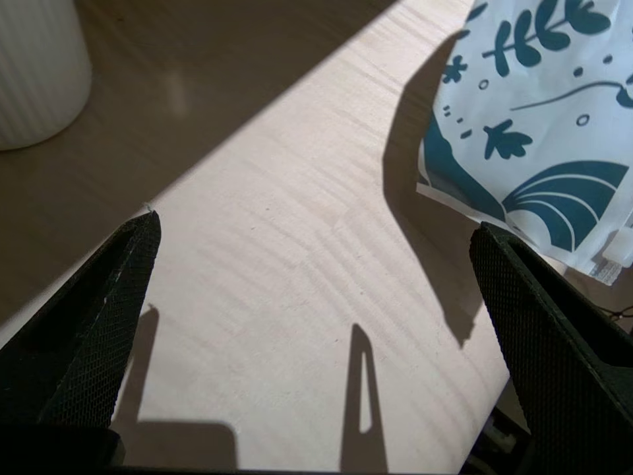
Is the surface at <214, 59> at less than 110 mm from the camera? nope
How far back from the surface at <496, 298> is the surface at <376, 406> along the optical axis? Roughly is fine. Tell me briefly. Roughly 84 mm farther from the camera.
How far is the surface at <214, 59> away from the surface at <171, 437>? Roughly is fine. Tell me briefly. roughly 207 mm
